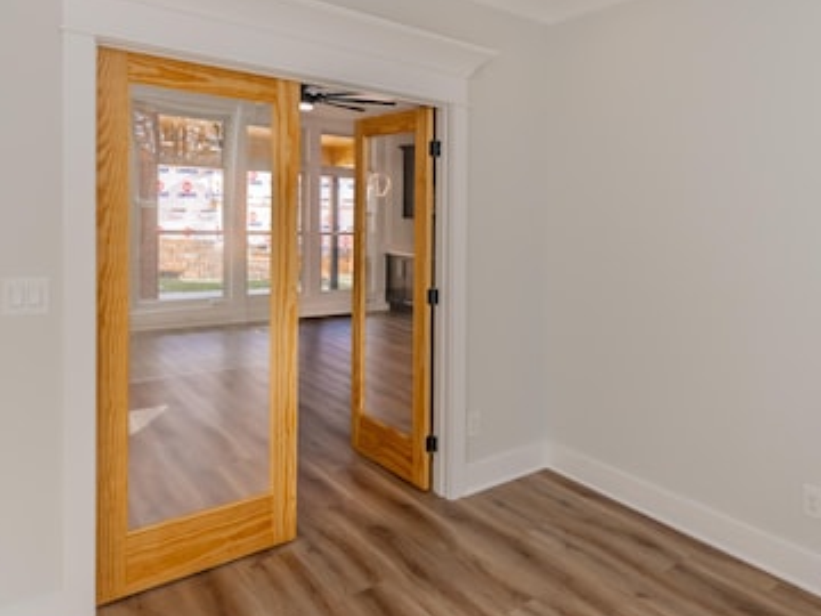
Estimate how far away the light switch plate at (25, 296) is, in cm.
211.9
